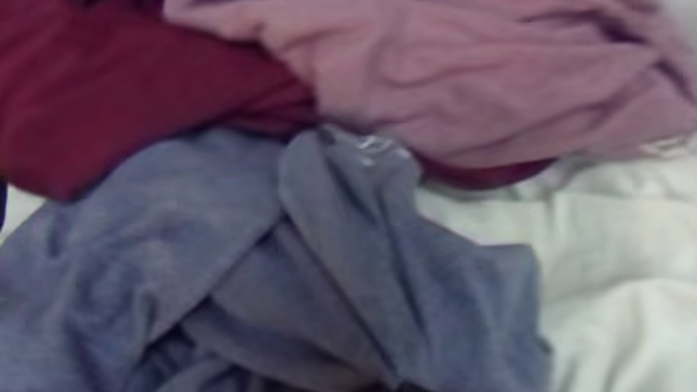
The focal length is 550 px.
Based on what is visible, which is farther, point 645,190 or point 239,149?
point 645,190

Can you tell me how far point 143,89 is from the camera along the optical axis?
21.3cm

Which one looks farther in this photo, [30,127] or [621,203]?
[621,203]

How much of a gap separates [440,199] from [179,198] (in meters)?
0.130

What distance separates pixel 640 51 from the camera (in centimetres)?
23.3

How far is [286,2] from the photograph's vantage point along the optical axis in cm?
21.7

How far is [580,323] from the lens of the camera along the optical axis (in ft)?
0.766

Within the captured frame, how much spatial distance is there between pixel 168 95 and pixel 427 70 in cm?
10.7

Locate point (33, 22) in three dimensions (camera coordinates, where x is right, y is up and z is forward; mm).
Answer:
(-146, 83, 215)

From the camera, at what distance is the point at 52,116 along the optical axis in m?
0.209

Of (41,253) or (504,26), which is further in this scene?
(504,26)

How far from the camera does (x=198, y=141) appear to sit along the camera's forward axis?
21.7 centimetres

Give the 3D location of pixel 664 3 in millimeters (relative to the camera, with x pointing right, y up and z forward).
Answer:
(205, 134, 304)

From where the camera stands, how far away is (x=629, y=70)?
22.8 cm

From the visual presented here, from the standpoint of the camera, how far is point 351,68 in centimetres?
21.4

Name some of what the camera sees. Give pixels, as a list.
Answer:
- bunched blue-grey cloth (146, 280)

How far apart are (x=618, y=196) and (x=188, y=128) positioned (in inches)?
8.00

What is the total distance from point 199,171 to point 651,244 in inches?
8.19
